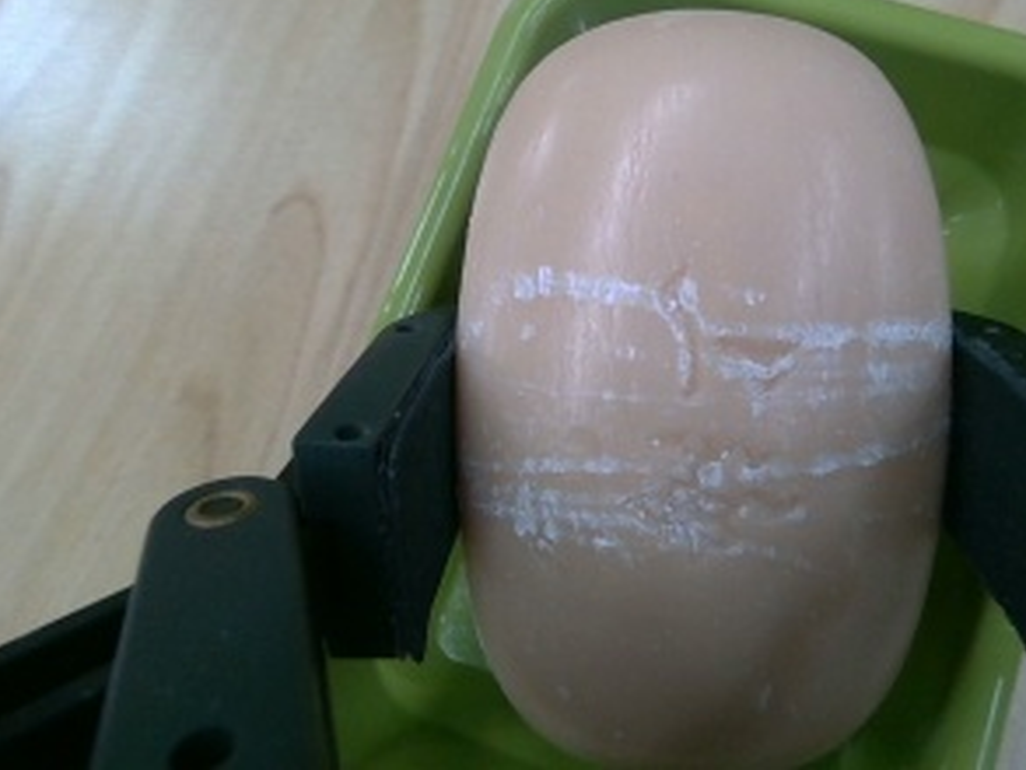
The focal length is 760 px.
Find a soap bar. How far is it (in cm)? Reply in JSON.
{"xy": [705, 320], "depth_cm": 6.9}
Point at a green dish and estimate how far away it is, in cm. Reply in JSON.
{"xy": [1020, 120], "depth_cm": 10.6}
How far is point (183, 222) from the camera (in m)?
0.15
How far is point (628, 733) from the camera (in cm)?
7.5
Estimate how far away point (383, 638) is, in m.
0.07
